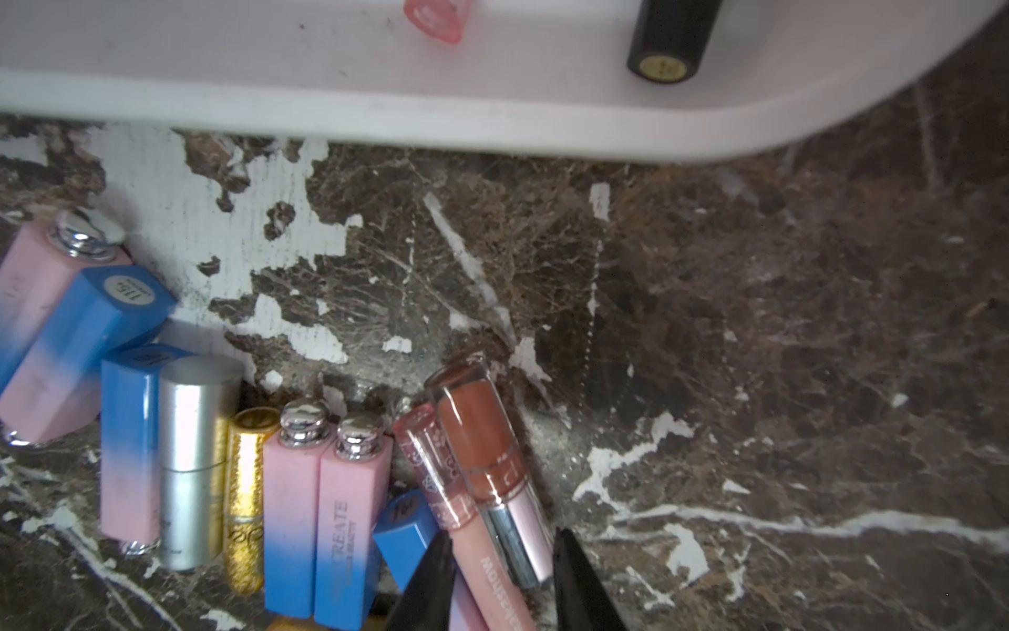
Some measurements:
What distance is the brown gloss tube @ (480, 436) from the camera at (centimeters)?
Roughly 11.7 centimeters.
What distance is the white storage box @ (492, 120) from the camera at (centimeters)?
Roughly 5.1 centimeters.
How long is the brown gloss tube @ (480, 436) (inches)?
Roughly 3.1 inches.
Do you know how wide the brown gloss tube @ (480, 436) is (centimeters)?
Roughly 2.0 centimeters.
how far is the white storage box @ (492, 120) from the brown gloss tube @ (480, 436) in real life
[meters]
Roughly 0.091 meters.
